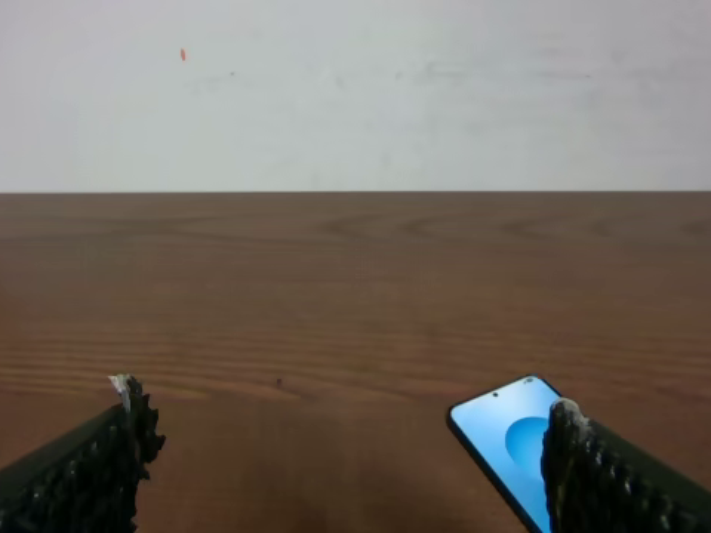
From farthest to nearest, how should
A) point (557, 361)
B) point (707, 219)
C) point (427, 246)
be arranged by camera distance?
1. point (707, 219)
2. point (427, 246)
3. point (557, 361)

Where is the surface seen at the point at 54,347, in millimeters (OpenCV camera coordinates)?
(-236, 63, 372)

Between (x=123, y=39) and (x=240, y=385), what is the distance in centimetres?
43.6

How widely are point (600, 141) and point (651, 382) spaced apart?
0.356 metres

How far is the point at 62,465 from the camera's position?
71mm

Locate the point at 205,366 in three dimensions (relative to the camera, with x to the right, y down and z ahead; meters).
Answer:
(-0.110, 0.073, 0.352)

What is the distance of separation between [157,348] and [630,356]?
1.166 feet

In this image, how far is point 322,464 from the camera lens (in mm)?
281

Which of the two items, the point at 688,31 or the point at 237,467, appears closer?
the point at 237,467

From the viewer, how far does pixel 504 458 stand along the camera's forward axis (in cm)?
27.3

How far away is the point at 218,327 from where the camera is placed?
0.390 m

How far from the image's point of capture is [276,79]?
554 mm

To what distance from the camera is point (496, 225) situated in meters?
0.531

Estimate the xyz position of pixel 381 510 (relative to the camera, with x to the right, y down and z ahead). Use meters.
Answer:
(0.014, 0.131, 0.257)

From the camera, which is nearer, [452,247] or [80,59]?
[452,247]

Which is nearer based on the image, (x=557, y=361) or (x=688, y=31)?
(x=557, y=361)

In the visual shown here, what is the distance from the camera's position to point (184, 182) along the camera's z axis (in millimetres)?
622

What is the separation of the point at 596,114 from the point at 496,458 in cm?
46.0

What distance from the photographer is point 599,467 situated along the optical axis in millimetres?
79

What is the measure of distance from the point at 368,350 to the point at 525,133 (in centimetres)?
36.6

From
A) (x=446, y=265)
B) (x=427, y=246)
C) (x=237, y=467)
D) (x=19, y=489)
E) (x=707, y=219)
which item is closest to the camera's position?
(x=19, y=489)

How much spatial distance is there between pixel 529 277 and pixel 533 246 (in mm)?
61

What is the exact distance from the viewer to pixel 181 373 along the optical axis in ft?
1.136
